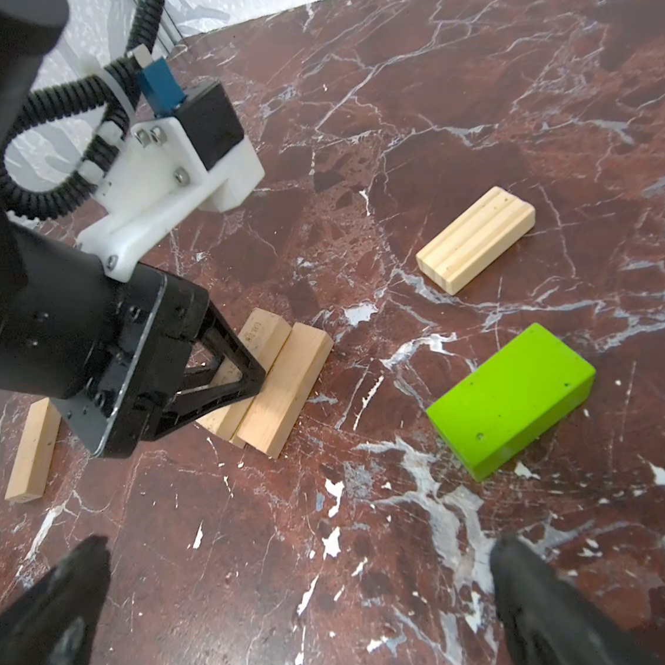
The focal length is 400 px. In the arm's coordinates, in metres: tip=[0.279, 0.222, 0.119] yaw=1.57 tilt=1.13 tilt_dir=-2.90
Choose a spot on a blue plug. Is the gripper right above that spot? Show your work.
Blue plug: pixel (157, 86)
Where the gripper would land: (405, 584)
Error right in the picture ~ -0.037 m
Error up in the picture ~ 0.157 m
Picture right, in the arm's axes = (cos(yaw), sin(yaw)) = (cos(1.57), sin(1.57)) = (0.001, 1.000)
Picture up, in the arm's axes = (-sin(yaw), cos(yaw)) = (-1.000, 0.001)
Move = error right * picture right + error up * picture up = -0.037 * (0.001, 1.000) + 0.157 * (-1.000, 0.001) = (-0.157, -0.037) m
Goal = tip + move = (0.279, 0.222) + (-0.157, -0.037) = (0.122, 0.185) m
Distance to move = sqrt((-0.157)**2 + (-0.037)**2) = 0.161 m
Lined up (within 0.02 m)? 0.161 >= 0.02, so no
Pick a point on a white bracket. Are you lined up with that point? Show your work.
White bracket: pixel (155, 176)
Where the gripper would land: (405, 584)
Error right in the picture ~ -0.053 m
Error up in the picture ~ 0.137 m
Picture right, in the arm's axes = (cos(yaw), sin(yaw)) = (cos(1.57), sin(1.57)) = (0.001, 1.000)
Picture up, in the arm's axes = (-sin(yaw), cos(yaw)) = (-1.000, 0.001)
Move = error right * picture right + error up * picture up = -0.053 * (0.001, 1.000) + 0.137 * (-1.000, 0.001) = (-0.137, -0.053) m
Goal = tip + move = (0.279, 0.222) + (-0.137, -0.053) = (0.142, 0.169) m
Distance to move = sqrt((-0.137)**2 + (-0.053)**2) = 0.147 m
Lined up (within 0.02 m)? 0.147 >= 0.02, so no
